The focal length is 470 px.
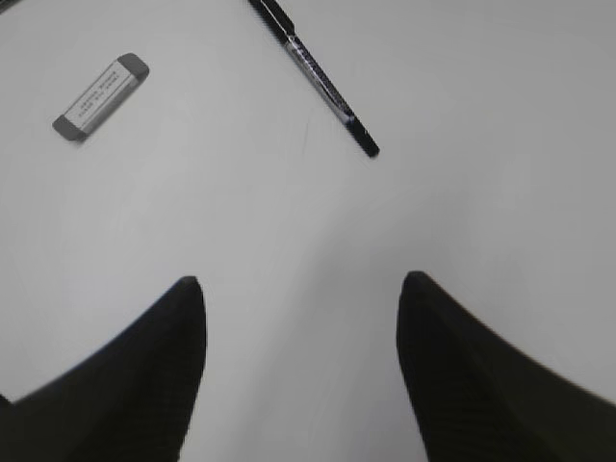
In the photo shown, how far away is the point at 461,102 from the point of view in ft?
1.04

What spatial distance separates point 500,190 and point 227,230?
0.596ft

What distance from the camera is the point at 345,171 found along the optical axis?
0.999ft

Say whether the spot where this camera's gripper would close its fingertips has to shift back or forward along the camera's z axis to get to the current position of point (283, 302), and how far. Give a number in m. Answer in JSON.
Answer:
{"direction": "forward", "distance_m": 0.175}

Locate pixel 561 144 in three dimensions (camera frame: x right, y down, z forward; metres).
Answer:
(0.171, -0.046, 0.324)

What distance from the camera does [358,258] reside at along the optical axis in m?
0.30

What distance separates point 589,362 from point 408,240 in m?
0.15

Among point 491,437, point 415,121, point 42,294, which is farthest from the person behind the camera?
point 415,121

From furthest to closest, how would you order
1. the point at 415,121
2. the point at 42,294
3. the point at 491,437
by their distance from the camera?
the point at 415,121 → the point at 42,294 → the point at 491,437

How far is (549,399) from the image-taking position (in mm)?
69

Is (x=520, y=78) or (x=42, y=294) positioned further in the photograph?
(x=520, y=78)

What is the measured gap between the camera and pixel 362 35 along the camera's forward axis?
12.21 inches

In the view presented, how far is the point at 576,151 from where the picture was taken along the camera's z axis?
325mm

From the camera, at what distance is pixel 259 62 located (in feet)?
0.99

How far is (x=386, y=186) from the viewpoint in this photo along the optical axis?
0.31 metres

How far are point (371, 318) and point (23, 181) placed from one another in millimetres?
225

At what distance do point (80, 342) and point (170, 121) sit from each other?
14.2cm

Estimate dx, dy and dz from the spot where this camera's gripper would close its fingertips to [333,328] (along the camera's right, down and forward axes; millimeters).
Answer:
(16, 48, 178)

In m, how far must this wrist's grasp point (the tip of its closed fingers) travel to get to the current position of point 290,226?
0.18

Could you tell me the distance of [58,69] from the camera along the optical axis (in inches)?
11.23

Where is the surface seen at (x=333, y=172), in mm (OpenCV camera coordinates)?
(15, -26, 303)

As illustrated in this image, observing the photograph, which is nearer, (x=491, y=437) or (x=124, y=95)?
(x=491, y=437)

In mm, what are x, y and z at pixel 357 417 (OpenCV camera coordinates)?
(30, 129, 300)

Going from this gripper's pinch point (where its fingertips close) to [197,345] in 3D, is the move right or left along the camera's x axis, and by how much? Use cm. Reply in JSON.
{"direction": "left", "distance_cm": 2.5}

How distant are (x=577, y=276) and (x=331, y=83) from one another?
8.28 inches

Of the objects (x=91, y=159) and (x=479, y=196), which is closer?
(x=91, y=159)

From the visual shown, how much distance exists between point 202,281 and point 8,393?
0.13 metres
